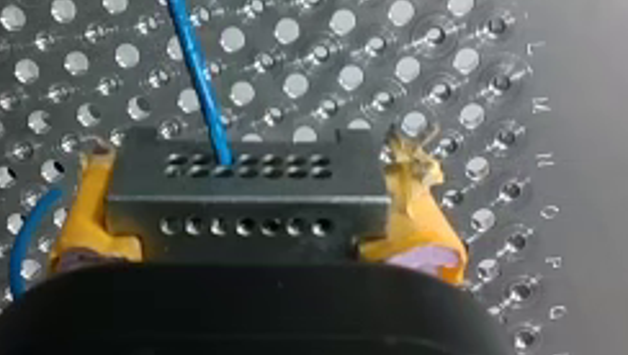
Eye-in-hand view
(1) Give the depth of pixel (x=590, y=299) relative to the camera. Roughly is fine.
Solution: 34 cm
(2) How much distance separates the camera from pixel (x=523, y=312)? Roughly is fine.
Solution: 34 cm
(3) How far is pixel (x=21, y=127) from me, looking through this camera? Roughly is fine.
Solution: 32 cm
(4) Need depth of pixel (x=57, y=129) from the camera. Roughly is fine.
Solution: 32 cm
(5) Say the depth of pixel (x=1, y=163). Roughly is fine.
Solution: 32 cm
